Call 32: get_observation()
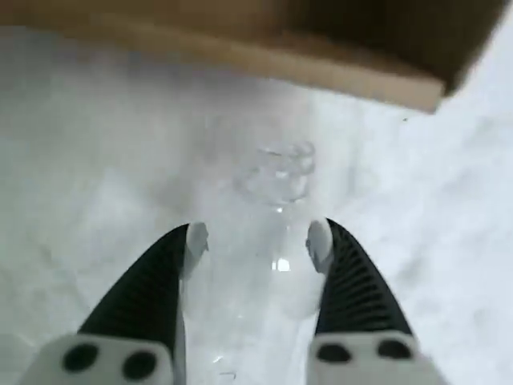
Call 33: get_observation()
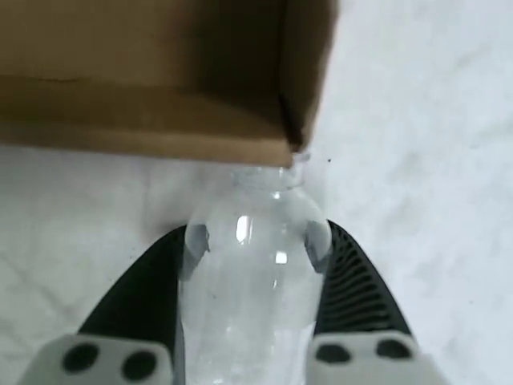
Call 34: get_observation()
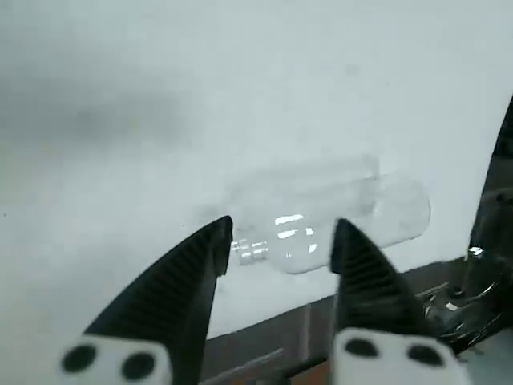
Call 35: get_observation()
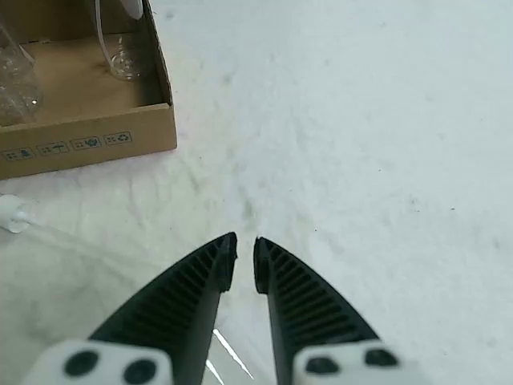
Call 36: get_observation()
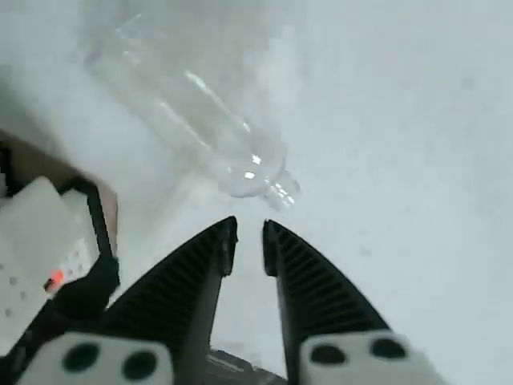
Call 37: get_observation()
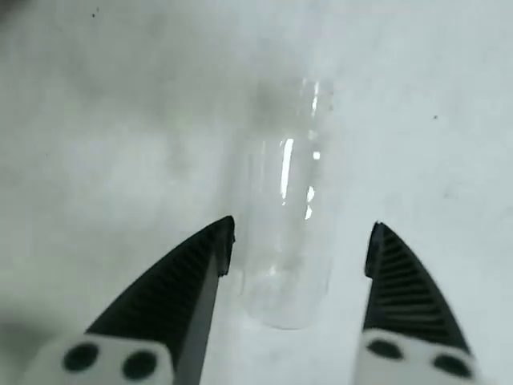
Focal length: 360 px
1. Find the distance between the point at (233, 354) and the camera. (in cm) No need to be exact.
about 23 cm
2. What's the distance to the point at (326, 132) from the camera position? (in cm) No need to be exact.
about 17 cm
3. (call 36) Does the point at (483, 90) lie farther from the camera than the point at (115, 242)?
nope
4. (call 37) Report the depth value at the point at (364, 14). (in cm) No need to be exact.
about 15 cm
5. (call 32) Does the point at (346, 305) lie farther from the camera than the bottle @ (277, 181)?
nope
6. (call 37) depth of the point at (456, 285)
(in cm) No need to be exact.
about 21 cm
